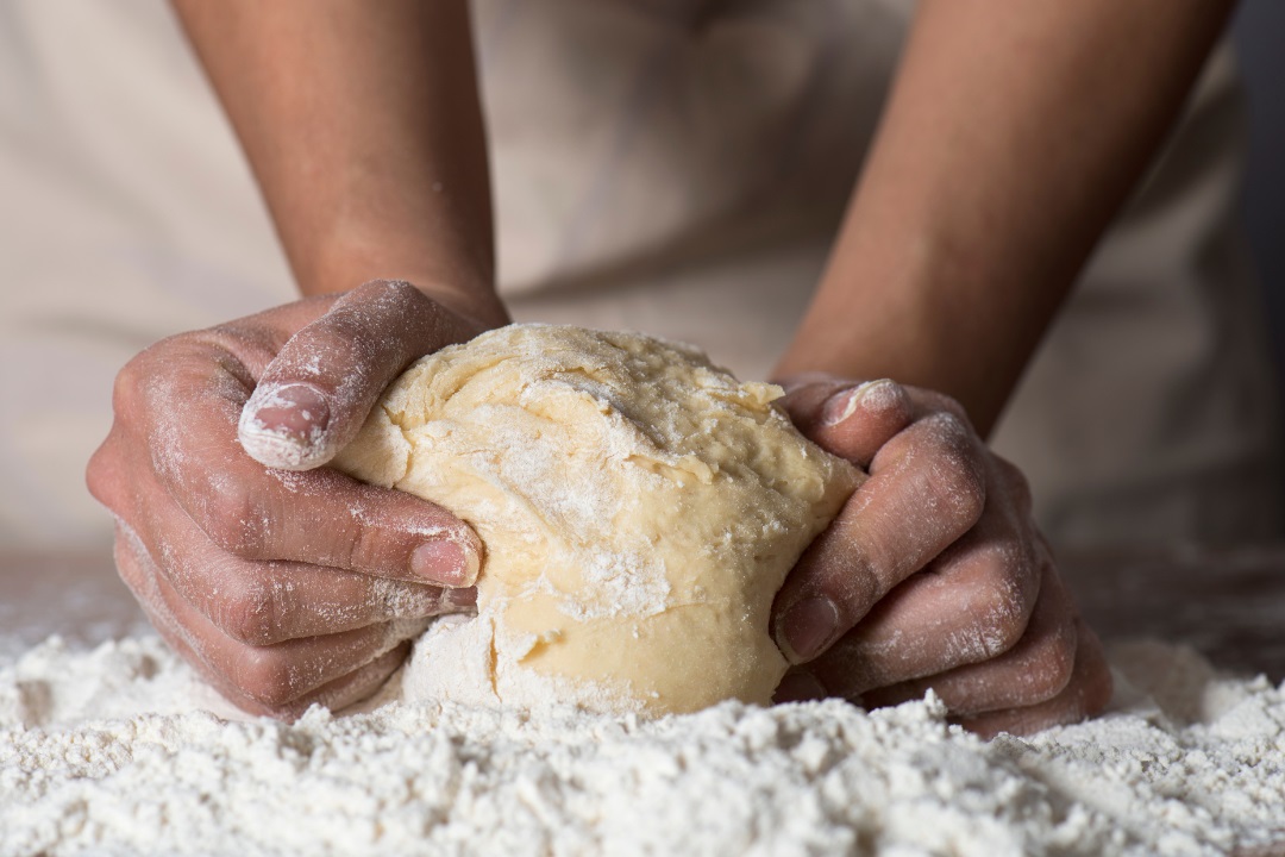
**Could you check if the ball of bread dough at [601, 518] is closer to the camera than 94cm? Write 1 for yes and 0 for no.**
1

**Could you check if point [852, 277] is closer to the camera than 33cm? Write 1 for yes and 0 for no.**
0

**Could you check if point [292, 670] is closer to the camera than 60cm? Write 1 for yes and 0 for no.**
1

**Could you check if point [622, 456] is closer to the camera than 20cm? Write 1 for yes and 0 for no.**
0

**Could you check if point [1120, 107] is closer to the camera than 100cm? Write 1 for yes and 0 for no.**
1

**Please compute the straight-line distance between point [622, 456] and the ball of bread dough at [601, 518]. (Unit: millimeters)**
16mm

